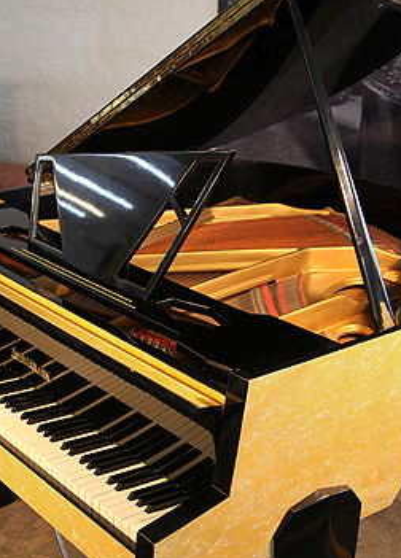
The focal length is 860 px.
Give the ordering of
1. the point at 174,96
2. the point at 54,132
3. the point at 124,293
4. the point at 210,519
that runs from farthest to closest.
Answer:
the point at 54,132 > the point at 174,96 > the point at 124,293 > the point at 210,519

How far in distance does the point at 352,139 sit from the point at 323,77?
6.97ft

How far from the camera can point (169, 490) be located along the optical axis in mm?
1688

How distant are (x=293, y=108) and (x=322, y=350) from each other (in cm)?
161

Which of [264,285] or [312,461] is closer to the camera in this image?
[312,461]

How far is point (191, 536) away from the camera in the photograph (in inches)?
60.4

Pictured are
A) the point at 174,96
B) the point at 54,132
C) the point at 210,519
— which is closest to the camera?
the point at 210,519

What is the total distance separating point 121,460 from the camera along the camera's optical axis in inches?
70.6

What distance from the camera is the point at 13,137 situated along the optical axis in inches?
256

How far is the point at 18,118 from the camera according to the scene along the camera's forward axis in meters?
6.42

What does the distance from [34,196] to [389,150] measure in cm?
303

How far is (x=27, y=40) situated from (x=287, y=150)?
83.9 inches

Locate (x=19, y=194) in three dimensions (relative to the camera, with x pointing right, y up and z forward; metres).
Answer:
(-0.62, 0.29, 2.97)

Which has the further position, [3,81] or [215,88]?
[3,81]

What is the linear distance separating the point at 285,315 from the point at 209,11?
3.60 metres

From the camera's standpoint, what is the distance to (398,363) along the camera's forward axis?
1783mm

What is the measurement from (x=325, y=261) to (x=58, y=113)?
3877mm

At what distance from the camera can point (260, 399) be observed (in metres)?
1.55

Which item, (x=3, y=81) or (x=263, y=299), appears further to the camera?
(x=3, y=81)

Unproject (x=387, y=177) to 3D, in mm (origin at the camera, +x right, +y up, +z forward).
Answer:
(1078, 582, 5093)

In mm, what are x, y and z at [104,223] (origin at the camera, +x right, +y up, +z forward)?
(-250, 144, 2242)

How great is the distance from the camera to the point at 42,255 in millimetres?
2417

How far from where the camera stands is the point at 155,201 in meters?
2.13
